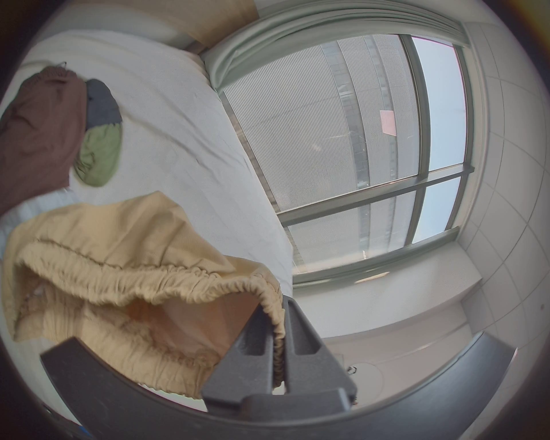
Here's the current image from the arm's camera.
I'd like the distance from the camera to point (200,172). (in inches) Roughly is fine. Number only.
21
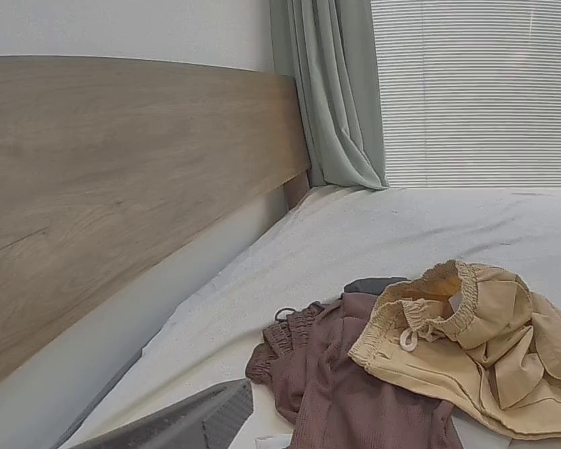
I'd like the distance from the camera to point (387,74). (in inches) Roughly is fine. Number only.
55
